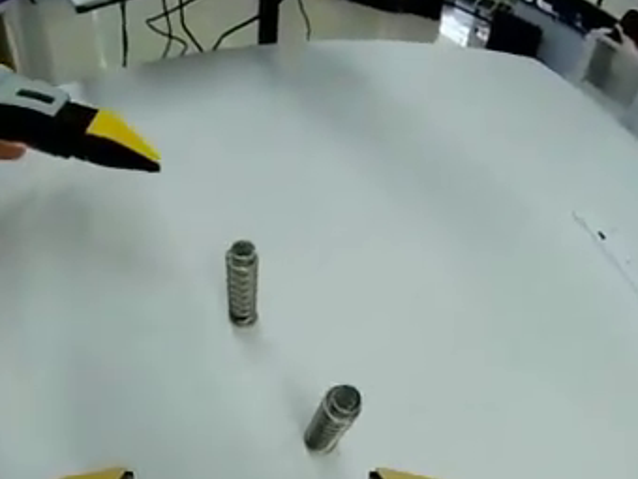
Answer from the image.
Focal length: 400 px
Point (x=45, y=275) is at a depth of 21.8 centimetres.
In camera coordinates, point (x=410, y=111) has a depth of 45.0 centimetres.
The straight-line distance between point (x=310, y=224) and point (x=47, y=228) is 19.6 centimetres.
The depth of point (x=229, y=79) is 45.3 centimetres.
From the viewpoint of this photo, point (x=310, y=224) is 28.3 centimetres away.
In the real scene, point (x=94, y=361) and point (x=45, y=275) are separated by 8.2 centimetres, point to point.
